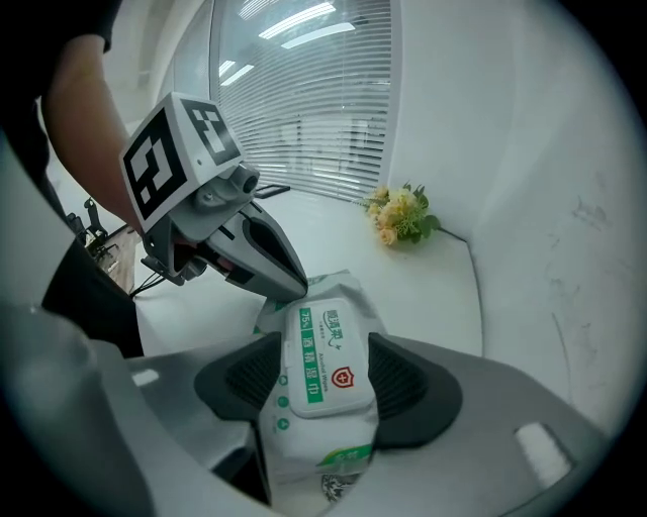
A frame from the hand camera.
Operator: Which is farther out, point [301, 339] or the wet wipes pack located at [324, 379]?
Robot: The more distant is point [301, 339].
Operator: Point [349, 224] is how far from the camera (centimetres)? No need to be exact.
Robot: It's 39 centimetres away.
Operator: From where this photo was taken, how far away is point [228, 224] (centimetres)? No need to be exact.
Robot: Close to 11 centimetres.
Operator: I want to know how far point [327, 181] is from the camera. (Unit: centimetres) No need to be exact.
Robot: Depth: 55 centimetres.
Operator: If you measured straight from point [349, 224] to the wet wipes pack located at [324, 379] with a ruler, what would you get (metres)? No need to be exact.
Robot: 0.35 metres
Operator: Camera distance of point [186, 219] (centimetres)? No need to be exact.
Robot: 8 centimetres or so.
